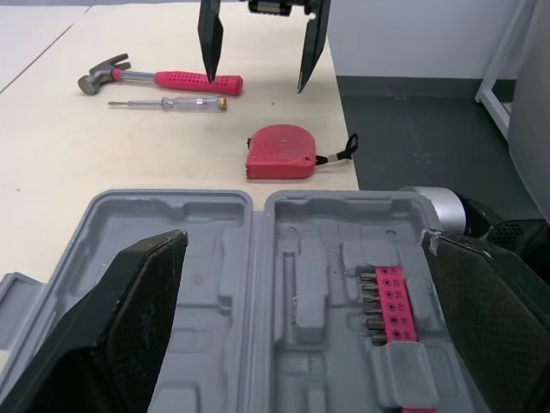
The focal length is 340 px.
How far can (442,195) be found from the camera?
32.4cm

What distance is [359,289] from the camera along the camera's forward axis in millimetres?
208

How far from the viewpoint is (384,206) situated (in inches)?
9.54

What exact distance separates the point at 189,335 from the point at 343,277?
99 millimetres

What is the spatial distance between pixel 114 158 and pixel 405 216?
258 mm

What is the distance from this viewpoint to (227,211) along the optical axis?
0.823 feet

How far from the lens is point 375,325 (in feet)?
0.614

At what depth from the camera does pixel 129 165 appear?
1.008ft

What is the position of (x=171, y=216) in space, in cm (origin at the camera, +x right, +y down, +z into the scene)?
(-7.6, 0.8, 25.3)

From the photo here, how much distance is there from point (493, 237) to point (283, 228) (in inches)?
5.78

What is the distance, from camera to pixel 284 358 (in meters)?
0.184

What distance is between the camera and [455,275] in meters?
0.083

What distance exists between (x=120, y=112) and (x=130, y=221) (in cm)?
16.8

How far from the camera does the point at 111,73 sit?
399mm

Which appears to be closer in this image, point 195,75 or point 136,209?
point 136,209

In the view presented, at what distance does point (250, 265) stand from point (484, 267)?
0.151 meters

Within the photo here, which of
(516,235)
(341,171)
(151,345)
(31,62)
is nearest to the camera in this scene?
(151,345)

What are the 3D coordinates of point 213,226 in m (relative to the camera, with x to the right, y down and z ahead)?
(-0.045, 0.015, 0.249)

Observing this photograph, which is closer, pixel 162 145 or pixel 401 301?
pixel 401 301

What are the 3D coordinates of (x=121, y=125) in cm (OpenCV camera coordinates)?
(-15.7, -8.2, 34.9)

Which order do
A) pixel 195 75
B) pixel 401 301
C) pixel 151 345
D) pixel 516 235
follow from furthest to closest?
1. pixel 195 75
2. pixel 516 235
3. pixel 401 301
4. pixel 151 345

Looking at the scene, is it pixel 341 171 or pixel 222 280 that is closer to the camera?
pixel 222 280

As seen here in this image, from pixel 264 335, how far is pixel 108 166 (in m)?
0.219
